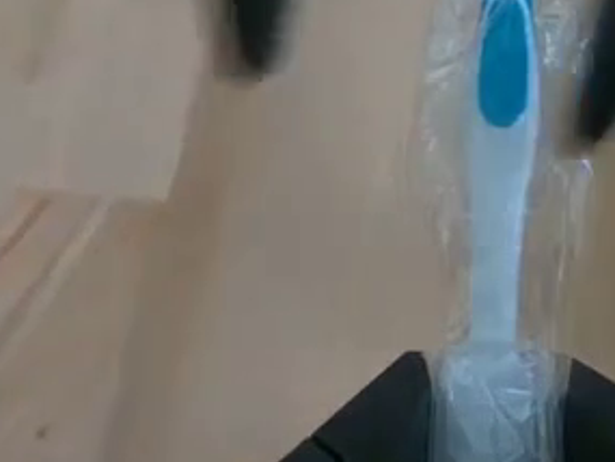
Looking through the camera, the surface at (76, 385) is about 17.7 centimetres away.
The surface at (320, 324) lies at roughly 17.2 centimetres from the camera.
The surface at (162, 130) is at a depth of 20.2 centimetres.
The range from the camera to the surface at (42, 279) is 19.0 centimetres.
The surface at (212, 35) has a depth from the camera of 21.2 centimetres.
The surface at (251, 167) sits 19.3 centimetres from the camera.
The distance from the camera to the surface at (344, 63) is 20.1 centimetres.
